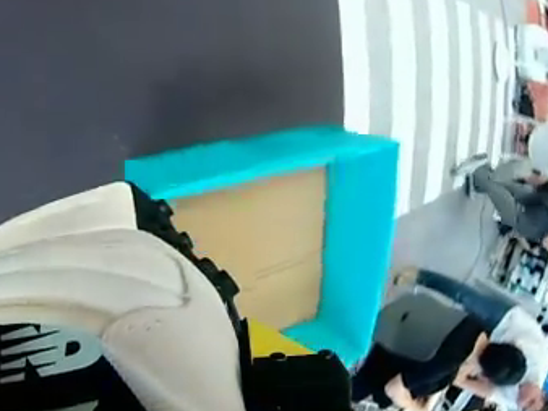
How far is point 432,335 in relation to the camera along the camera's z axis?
4.143 feet

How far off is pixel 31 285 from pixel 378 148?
1.204 ft

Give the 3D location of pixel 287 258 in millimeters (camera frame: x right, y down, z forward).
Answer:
(23, 84, 540)

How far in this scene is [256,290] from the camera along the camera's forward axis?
1.738 ft

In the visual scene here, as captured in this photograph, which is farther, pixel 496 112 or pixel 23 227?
pixel 496 112

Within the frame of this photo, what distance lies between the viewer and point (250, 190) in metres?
0.46

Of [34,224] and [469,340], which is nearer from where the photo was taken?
[34,224]

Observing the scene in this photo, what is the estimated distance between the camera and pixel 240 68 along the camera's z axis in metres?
0.40

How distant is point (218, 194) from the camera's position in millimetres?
437

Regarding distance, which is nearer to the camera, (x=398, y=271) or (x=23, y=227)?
(x=23, y=227)

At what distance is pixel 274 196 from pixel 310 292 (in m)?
0.21

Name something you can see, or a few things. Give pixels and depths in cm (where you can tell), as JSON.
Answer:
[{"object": "shoe", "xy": [10, 334]}, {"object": "open box", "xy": [284, 225], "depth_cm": 51.5}]

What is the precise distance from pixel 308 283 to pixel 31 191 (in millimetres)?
459

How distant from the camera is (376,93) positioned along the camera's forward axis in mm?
1645

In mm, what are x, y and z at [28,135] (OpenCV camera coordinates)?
(-257, -75, 287)

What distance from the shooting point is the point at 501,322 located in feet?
5.59

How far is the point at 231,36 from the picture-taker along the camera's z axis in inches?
14.91
